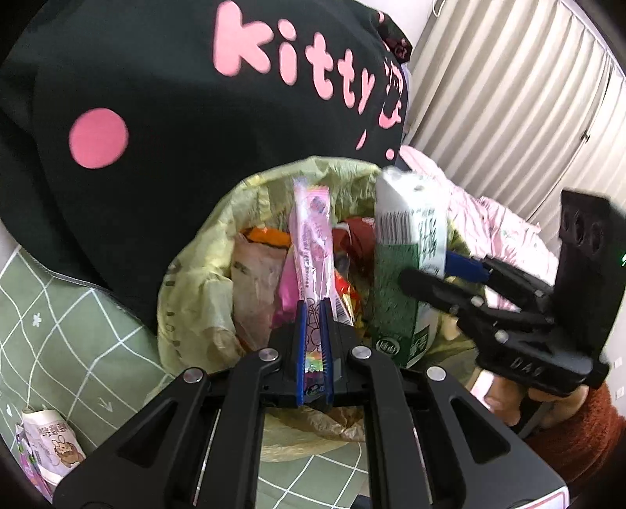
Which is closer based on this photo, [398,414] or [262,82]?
[398,414]

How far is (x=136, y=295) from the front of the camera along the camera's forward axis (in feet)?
0.488

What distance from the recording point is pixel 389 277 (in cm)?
13.9

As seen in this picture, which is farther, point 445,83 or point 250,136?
point 445,83

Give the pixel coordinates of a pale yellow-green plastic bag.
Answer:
(204,251)

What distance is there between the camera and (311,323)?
0.367ft

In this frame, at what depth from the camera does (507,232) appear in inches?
39.34

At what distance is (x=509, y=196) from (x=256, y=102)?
2.159 meters

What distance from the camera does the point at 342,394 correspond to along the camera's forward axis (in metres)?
0.063

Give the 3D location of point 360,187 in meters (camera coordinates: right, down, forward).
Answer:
(0.042, -0.056, 0.200)

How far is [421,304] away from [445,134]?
1936 mm

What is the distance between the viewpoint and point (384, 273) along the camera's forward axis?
0.460 feet

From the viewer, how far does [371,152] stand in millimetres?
573

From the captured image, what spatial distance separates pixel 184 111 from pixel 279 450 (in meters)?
0.256

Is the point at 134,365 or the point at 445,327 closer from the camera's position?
the point at 134,365

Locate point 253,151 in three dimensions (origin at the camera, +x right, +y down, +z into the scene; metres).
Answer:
(-0.046, -0.080, 0.174)

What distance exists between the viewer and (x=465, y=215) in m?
1.053
